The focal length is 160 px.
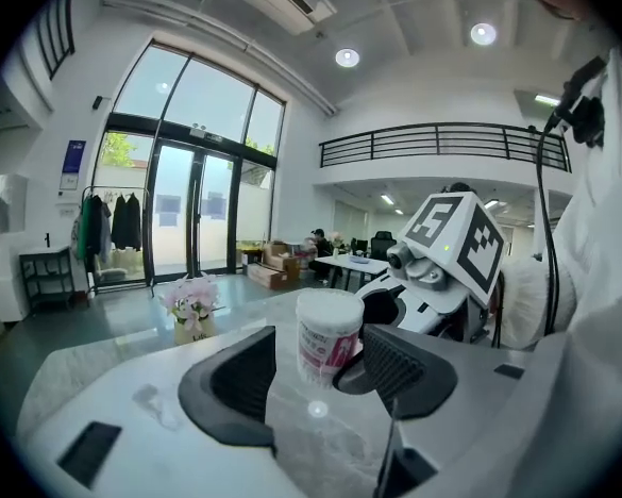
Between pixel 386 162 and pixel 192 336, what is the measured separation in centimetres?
401.6

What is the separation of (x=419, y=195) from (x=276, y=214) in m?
3.935

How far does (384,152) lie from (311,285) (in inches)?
132.81

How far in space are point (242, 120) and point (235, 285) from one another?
338.2cm

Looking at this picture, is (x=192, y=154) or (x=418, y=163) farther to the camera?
(x=418, y=163)

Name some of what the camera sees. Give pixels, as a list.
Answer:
- container (326, 338)
- lid (329, 304)

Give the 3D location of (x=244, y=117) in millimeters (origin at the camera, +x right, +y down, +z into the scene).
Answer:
(-1484, -2832, 2801)

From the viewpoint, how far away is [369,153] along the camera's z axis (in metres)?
3.404

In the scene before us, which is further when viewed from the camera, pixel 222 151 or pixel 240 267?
pixel 240 267

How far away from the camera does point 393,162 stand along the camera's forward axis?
117.89 inches

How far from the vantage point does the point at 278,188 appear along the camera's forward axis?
3.539 meters

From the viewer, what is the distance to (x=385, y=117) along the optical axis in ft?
10.006

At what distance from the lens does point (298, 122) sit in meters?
3.542

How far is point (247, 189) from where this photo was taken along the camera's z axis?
323.3 cm

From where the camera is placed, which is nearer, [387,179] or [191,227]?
[191,227]

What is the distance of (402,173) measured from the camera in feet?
9.490

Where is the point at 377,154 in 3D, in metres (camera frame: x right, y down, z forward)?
(1.549, -2.224, 3.286)

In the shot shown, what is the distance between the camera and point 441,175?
2.387 meters
